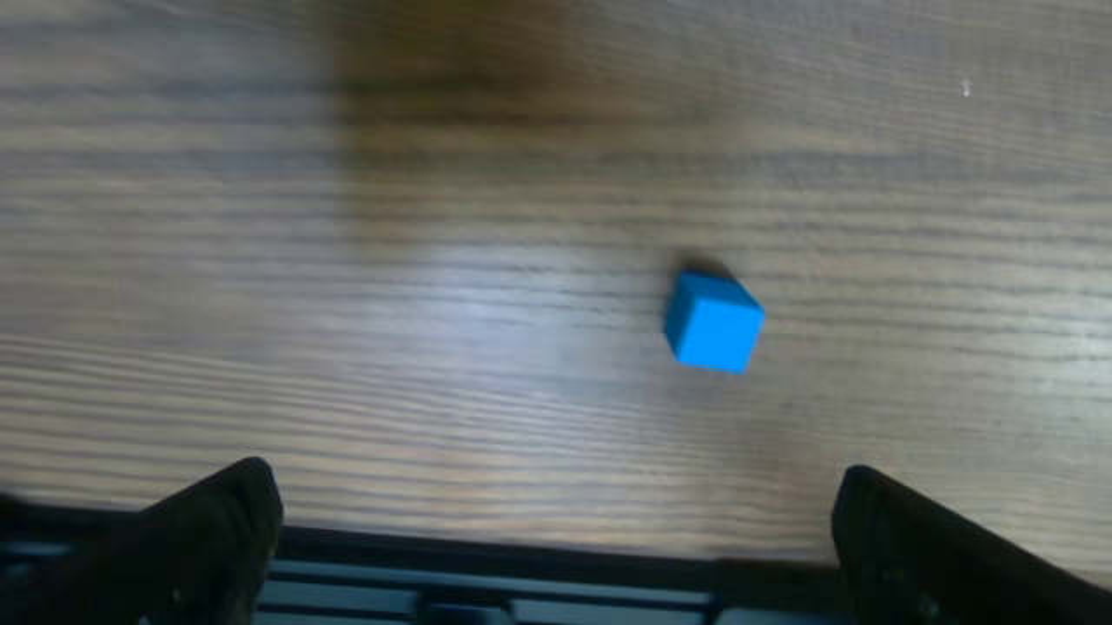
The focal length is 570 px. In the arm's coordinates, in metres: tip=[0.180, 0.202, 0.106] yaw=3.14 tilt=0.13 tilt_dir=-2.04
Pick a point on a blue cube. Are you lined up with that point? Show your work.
Blue cube: pixel (716, 315)
Spot straight below the gripper: (540, 277)
Gap right in the image ≈ 0.060 m
Gap up in the image ≈ -0.006 m
Image right, in the arm's axes = (cos(yaw), sin(yaw)) = (cos(3.14), sin(3.14)) = (-1.000, 0.002)
Image up, in the arm's axes = (-sin(yaw), cos(yaw)) = (-0.002, -1.000)
Move = gap right · image right + gap up · image up = 0.060 · (-1.000, 0.002) + (-0.006) · (-0.002, -1.000) = (-0.060, 0.006) m
Goal = tip + move = (0.180, 0.202) + (-0.060, 0.006) = (0.120, 0.208) m
Distance to move = √((-0.060)² + 0.006²) = 0.060 m
Lined up (within 0.02 m)? 0.060 ≥ 0.02, so no
